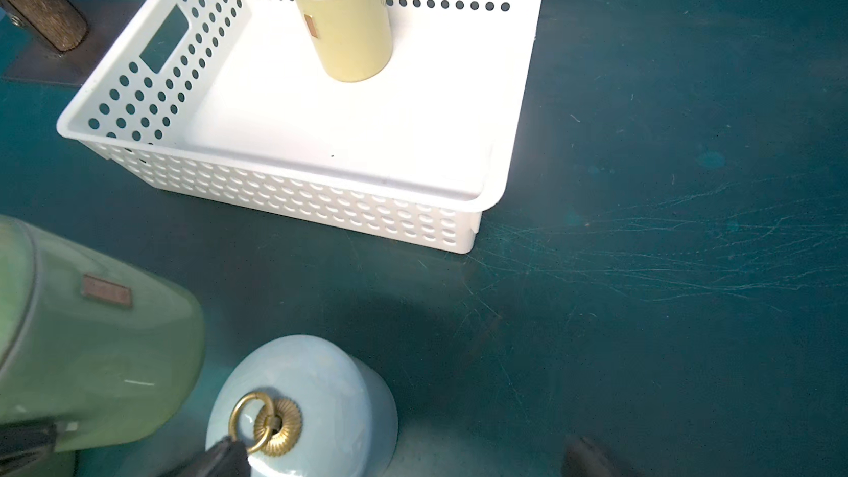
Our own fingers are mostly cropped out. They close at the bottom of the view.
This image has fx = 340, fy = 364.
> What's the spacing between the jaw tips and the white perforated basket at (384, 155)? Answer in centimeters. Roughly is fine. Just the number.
27
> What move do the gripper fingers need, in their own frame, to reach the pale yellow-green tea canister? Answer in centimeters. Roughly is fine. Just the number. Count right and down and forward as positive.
(-5, -15, 28)
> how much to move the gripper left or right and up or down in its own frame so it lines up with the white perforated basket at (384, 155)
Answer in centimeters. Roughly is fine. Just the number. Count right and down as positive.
(-2, -4)
